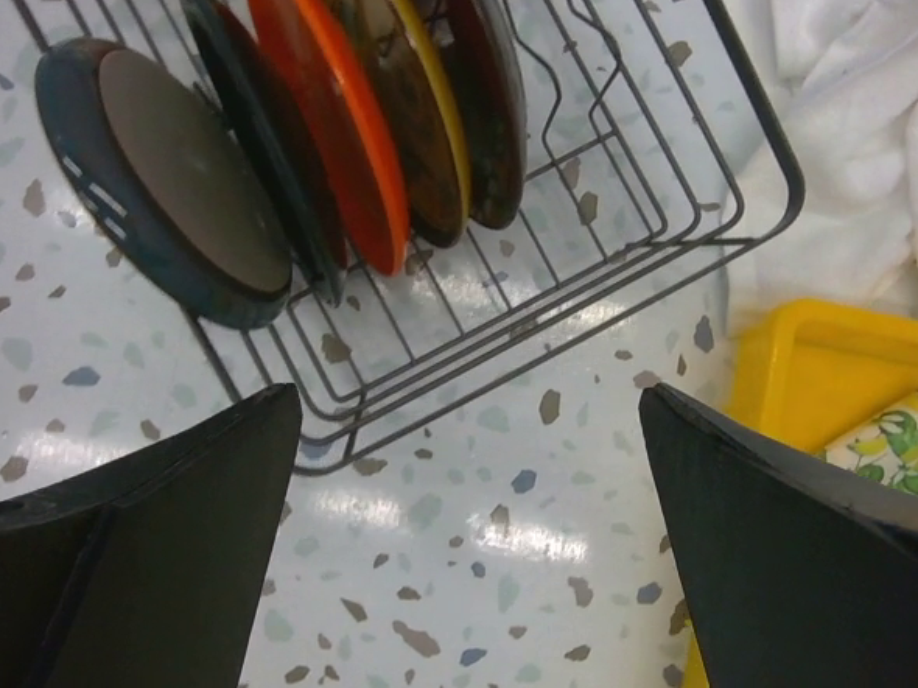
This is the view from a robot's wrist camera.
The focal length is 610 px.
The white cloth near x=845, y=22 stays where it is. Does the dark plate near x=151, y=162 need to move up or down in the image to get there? up
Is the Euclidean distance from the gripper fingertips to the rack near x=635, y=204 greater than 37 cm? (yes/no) no
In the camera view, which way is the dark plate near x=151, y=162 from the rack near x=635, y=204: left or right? left
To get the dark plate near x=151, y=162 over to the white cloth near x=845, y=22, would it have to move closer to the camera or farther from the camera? farther
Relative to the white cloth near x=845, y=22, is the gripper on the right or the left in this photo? left
